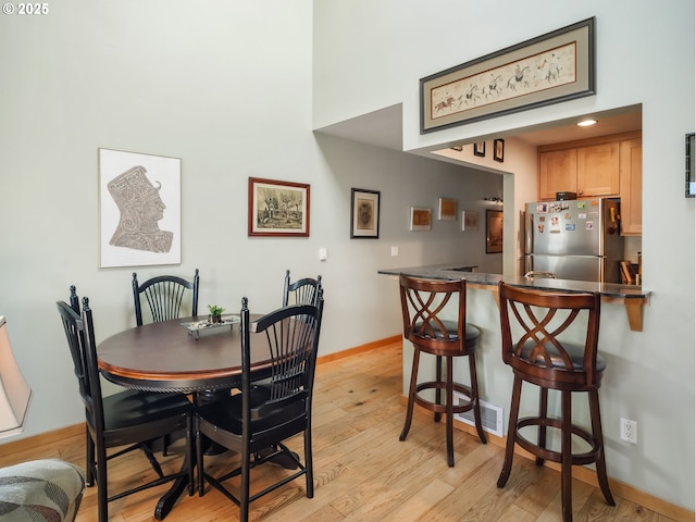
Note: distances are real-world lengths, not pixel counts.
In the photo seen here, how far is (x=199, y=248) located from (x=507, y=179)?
330cm

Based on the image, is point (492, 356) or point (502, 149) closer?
point (492, 356)

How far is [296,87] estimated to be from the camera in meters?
3.55

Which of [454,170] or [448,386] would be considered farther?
[454,170]

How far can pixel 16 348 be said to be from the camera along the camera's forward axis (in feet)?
7.72

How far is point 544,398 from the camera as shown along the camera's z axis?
2094 mm

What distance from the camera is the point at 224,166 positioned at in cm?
315

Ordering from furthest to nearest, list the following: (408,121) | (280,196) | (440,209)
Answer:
(440,209), (280,196), (408,121)

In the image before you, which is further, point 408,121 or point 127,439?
point 408,121

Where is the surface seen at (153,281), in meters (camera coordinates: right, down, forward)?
(-1.38, 0.14, 2.75)

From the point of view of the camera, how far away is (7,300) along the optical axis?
2283mm

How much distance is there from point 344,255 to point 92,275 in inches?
88.8

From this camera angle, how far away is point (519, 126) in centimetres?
226

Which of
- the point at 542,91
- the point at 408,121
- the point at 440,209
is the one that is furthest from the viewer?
the point at 440,209

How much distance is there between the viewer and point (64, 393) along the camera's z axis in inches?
99.7

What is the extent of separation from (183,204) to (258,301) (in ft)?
3.42

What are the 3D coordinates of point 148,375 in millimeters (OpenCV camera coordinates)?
(-814, 468, 1581)

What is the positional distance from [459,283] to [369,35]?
7.17 feet

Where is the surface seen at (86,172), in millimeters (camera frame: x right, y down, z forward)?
(-1694, -574, 2510)

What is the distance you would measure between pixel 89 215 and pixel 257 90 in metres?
1.68

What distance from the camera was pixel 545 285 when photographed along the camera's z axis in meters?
2.11

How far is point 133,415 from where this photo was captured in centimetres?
178

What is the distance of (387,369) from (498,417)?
1482 millimetres
